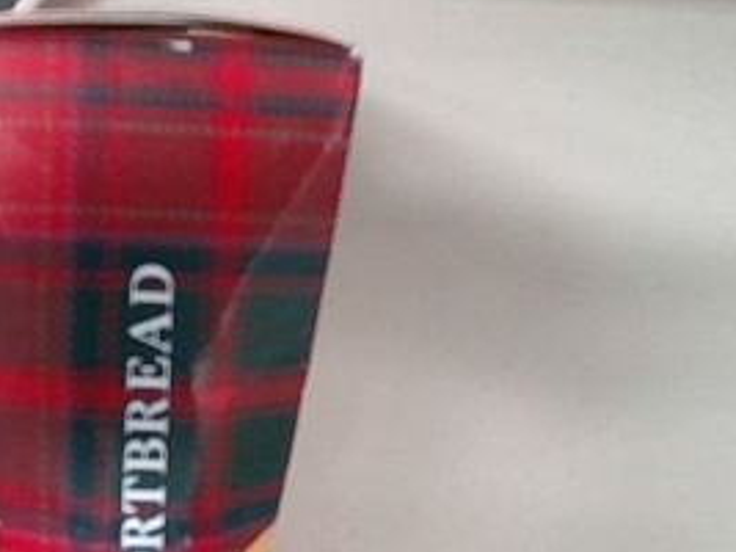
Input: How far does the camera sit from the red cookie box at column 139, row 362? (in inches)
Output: 4.0 inches.
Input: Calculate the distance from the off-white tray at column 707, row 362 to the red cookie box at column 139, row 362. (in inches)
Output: 6.5 inches or so.
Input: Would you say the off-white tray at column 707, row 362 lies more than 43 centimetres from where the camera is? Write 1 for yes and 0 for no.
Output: 0
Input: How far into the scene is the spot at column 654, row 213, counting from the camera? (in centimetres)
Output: It's about 22.9 centimetres away.
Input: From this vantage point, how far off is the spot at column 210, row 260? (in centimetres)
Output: Close to 10.1 centimetres.
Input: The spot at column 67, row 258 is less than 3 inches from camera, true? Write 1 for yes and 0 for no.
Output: 0
